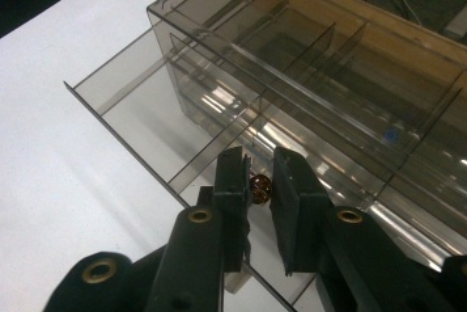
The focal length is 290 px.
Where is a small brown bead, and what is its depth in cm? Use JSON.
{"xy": [260, 189], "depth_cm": 10.8}
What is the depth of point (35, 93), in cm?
28.1
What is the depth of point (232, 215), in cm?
7.8
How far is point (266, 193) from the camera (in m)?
0.11
